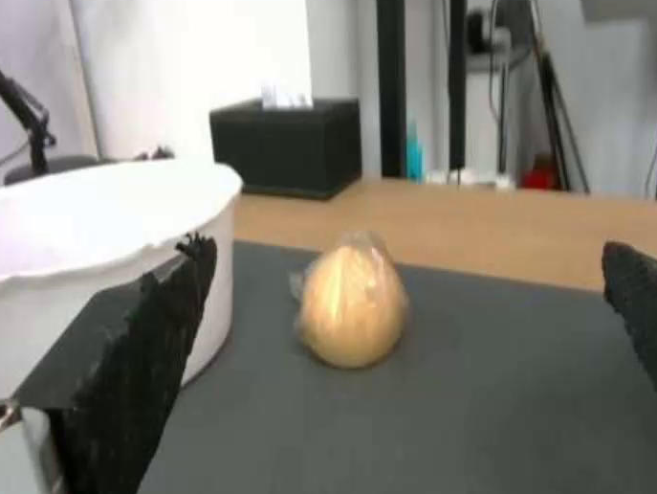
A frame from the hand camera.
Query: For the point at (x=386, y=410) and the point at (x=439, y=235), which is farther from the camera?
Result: The point at (x=439, y=235) sits farther back.
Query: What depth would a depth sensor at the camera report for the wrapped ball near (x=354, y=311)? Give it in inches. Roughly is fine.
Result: About 13 inches.
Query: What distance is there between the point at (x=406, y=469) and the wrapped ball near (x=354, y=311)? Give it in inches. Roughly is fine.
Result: The distance is about 4 inches.
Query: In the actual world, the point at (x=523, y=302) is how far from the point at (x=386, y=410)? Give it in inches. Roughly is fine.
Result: It comes to 6 inches.
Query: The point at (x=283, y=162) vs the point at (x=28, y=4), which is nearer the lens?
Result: Going with the point at (x=283, y=162).
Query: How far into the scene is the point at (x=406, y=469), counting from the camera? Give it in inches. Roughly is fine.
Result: That's 10 inches.
